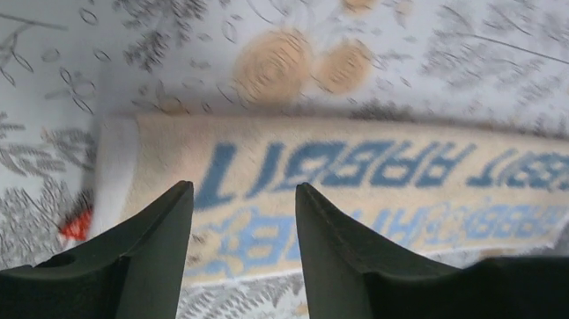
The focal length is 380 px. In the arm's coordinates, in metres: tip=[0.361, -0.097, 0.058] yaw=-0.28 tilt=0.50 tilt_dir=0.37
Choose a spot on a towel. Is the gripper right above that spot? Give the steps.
Towel: pixel (452, 188)
Spot straight below the gripper: (208, 133)
Error right in the image ≈ 0.195 m
Error up in the image ≈ -0.098 m
Image right, in the arm's axes = (cos(yaw), sin(yaw)) = (cos(-0.28), sin(-0.28)) = (0.961, -0.276)
Image up, in the arm's axes = (-sin(yaw), cos(yaw)) = (0.276, 0.961)
Move = error right * image right + error up * image up = 0.195 * (0.961, -0.276) + (-0.098) * (0.276, 0.961) = (0.160, -0.148) m
New position = tip + move = (0.361, -0.097) + (0.160, -0.148) = (0.521, -0.245) m
Length of the move = sqrt(0.160^2 + (-0.148)^2) = 0.218 m
Lined up (within 0.02 m)? 0.218 >= 0.02, so no
